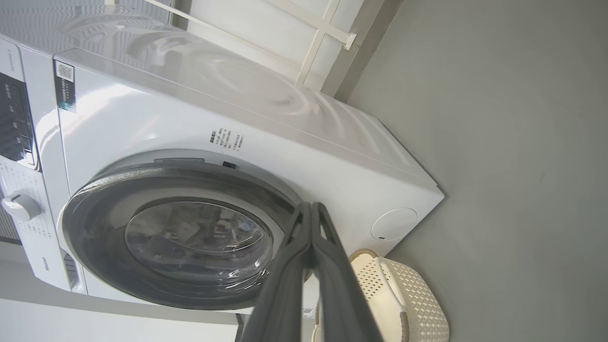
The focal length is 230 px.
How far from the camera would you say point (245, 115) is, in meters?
0.344
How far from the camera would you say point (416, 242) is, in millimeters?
514
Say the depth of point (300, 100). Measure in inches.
20.3
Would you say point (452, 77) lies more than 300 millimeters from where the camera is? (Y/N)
Y
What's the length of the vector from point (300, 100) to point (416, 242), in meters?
0.408
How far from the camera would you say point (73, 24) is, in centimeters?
32.5
